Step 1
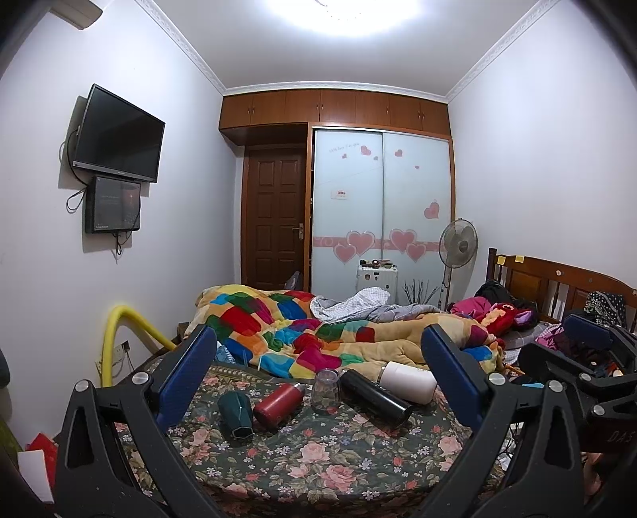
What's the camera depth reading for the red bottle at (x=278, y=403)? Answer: 17.5 in
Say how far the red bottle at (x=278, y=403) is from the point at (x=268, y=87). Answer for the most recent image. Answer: 113.1 in
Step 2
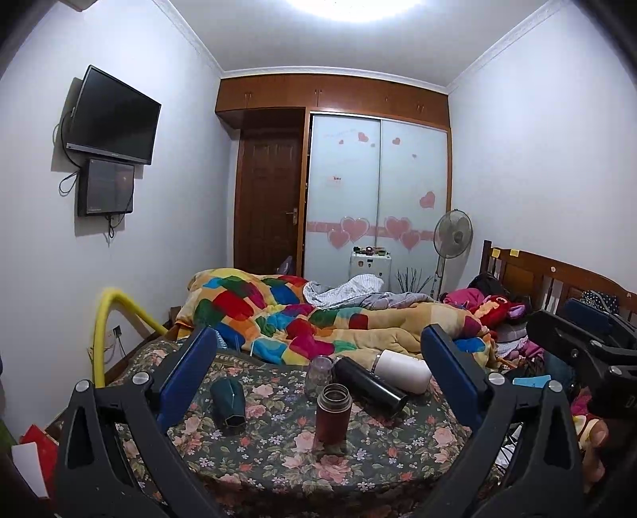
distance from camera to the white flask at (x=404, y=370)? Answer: 19.3 in
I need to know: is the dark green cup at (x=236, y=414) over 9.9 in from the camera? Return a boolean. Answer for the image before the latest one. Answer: true
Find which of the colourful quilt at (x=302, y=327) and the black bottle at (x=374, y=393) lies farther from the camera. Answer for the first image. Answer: the colourful quilt
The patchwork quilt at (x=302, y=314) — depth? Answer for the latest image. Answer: 42.2 in
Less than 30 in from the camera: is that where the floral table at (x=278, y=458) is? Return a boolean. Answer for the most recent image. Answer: true
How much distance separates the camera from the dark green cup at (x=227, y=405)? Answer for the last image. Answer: 15.1 in
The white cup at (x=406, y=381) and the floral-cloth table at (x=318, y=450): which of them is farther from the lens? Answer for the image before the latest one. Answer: the white cup
